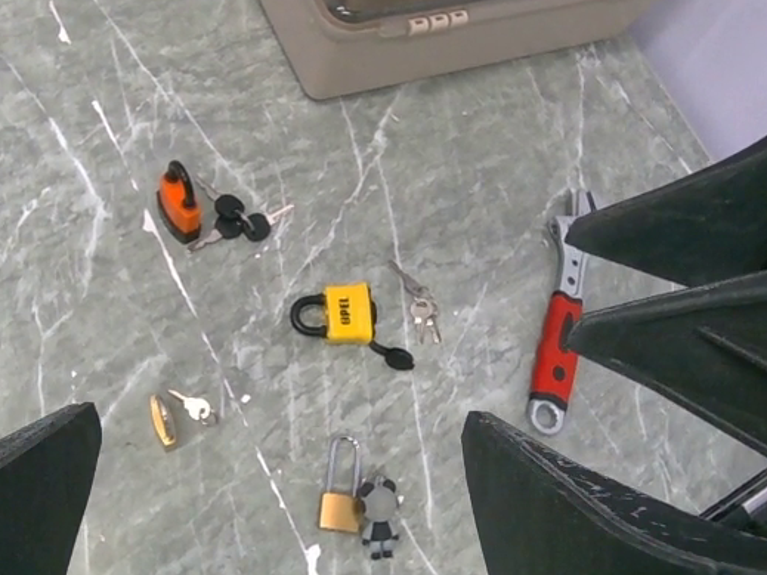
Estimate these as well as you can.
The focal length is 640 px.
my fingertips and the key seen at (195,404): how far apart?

roughly 341 millimetres

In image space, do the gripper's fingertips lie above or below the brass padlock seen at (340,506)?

above

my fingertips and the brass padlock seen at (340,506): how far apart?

roughly 340 millimetres

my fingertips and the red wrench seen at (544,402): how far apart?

roughly 446 millimetres

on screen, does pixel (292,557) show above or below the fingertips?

below

